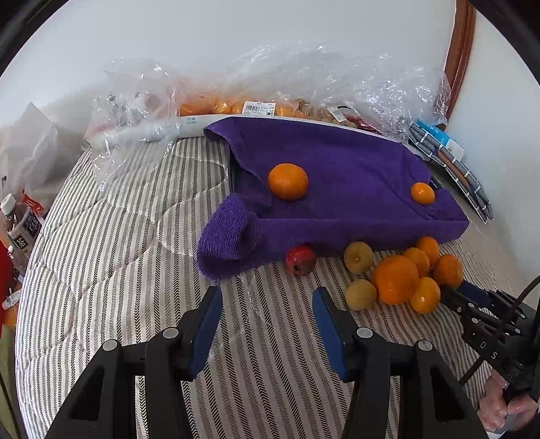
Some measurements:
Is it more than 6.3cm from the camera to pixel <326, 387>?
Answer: yes
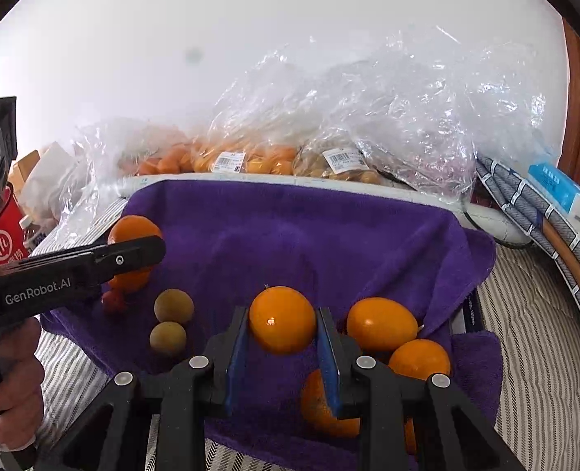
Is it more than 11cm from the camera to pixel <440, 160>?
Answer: yes
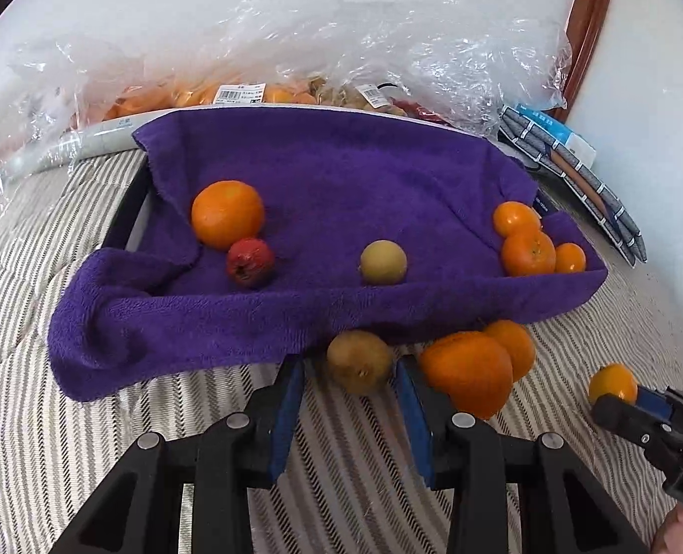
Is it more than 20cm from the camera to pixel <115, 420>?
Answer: no
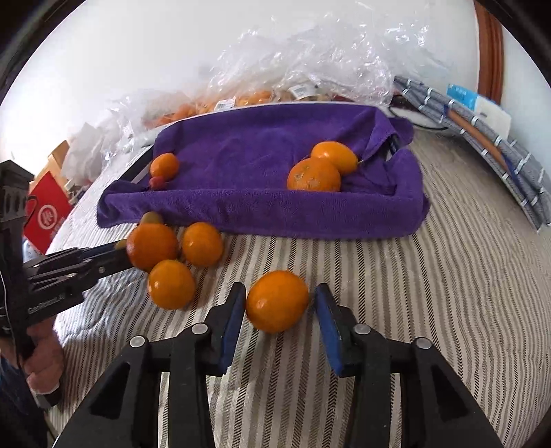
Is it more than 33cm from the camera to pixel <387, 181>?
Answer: no
